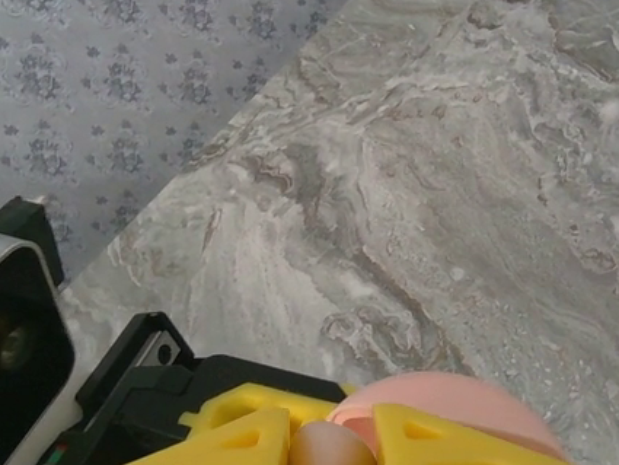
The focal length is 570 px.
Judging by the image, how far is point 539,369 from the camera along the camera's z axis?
0.348 metres

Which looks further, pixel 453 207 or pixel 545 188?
pixel 453 207

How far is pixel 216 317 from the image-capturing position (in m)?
0.506

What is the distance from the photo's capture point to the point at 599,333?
0.342m

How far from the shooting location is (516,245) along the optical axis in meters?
0.400

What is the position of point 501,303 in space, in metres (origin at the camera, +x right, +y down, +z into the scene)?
(0.130, 0.048, 0.383)

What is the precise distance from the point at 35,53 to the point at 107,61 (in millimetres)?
71

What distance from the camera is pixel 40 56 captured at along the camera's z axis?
571 millimetres

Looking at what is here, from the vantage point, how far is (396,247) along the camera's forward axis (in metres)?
0.450

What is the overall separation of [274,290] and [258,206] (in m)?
0.103

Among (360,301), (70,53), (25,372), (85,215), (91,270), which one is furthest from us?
(85,215)

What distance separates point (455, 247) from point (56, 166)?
0.447 meters

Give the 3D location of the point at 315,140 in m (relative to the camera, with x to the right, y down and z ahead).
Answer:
(0.006, -0.092, 0.569)

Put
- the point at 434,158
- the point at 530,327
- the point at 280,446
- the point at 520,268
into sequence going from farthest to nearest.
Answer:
the point at 434,158
the point at 520,268
the point at 530,327
the point at 280,446

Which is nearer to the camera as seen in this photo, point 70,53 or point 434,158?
point 434,158

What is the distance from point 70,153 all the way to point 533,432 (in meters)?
0.624

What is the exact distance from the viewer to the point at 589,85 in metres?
0.442

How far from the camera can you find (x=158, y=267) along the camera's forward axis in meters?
0.582

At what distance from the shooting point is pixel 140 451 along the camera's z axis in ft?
0.473

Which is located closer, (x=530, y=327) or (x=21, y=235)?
(x=21, y=235)

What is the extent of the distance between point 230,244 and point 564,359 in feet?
1.031

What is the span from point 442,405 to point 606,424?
25.9cm

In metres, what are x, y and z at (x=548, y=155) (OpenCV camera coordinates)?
(0.183, -0.059, 0.427)
